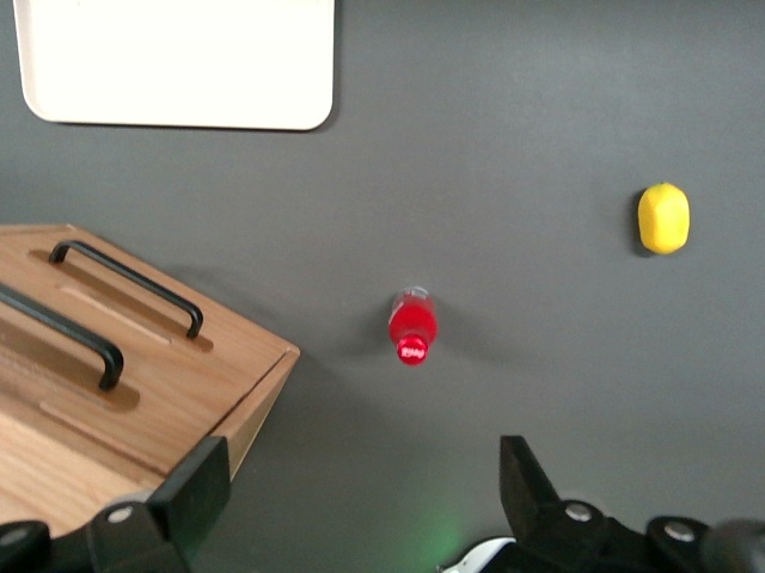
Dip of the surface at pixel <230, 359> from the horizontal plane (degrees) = 89
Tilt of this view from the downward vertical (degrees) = 11
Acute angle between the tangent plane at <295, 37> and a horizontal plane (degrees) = 1
